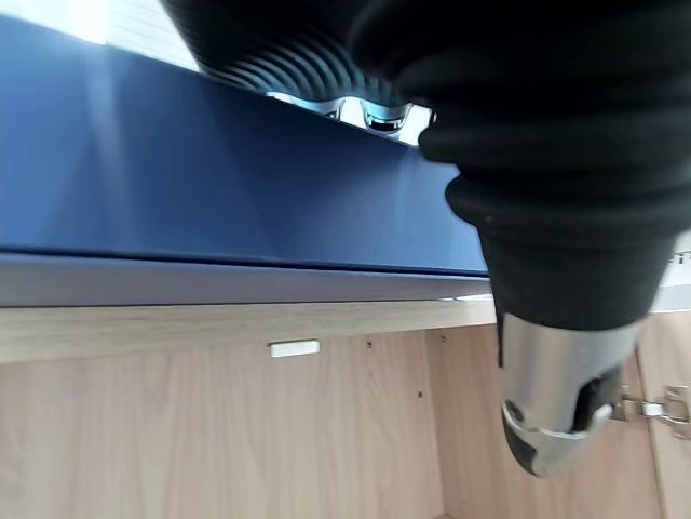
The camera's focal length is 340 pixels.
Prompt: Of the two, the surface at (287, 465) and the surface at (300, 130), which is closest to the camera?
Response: The surface at (300, 130) is closest.

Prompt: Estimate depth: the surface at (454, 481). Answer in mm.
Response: Its depth is about 457 millimetres.

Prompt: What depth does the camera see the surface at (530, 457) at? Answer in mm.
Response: It's about 88 millimetres away.

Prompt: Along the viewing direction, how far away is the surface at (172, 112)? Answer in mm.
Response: Close to 65 millimetres.

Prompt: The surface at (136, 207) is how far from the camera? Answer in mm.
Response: 64 millimetres.

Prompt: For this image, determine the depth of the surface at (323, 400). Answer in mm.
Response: It's about 360 millimetres away.

